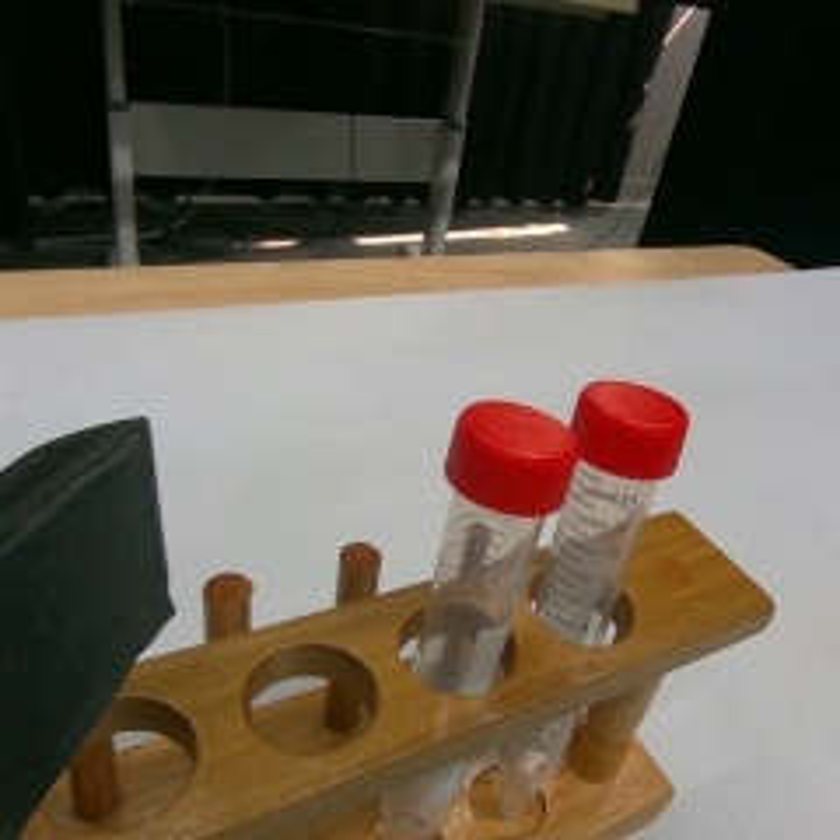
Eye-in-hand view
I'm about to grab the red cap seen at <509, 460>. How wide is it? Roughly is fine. It's about 0.02 meters across.
